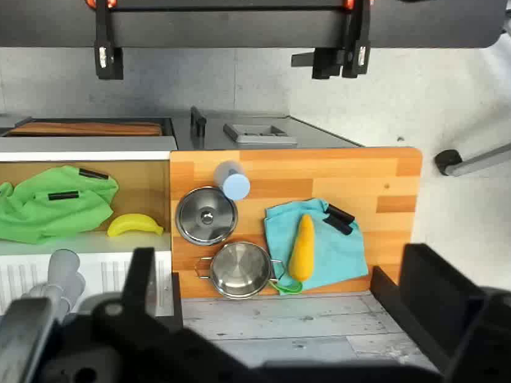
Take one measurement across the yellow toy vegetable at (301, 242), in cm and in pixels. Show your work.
Real span ~ 10.3 cm
Endpoints: (300, 281), (303, 215)
Span in the image = sqrt((303 - 300)**2 + (281 - 215)**2) = 66 px
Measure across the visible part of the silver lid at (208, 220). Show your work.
Real span ~ 9.3 cm
Endpoints: (184, 196), (226, 237)
Span in the image = sqrt((226 - 184)**2 + (237 - 196)**2) = 59 px
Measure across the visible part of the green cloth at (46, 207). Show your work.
Real span ~ 10.7 cm
Endpoints: (38, 174), (54, 236)
Span in the image = sqrt((54 - 38)**2 + (236 - 174)**2) = 64 px
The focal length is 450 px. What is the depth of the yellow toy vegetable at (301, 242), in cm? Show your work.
Distance = focal length * real span / span in the image = 450 * 10.3 / 66 = 70.2 cm
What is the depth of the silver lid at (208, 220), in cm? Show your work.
Distance = focal length * real span / span in the image = 450 * 9.3 / 59 = 70.9 cm
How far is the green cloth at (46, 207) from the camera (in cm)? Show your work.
Distance = focal length * real span / span in the image = 450 * 10.7 / 64 = 75.2 cm
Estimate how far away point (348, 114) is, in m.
1.230
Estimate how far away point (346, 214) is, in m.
0.693
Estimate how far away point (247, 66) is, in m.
1.178
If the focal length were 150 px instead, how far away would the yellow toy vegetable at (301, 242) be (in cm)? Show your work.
Distance = focal length * real span / span in the image = 150 * 10.3 / 66 = 23.4 cm
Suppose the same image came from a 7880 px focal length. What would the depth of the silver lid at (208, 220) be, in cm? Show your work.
Distance = focal length * real span / span in the image = 7880 * 9.3 / 59 = 1242.1 cm
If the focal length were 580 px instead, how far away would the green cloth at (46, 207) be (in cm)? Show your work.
Distance = focal length * real span / span in the image = 580 * 10.7 / 64 = 97.0 cm
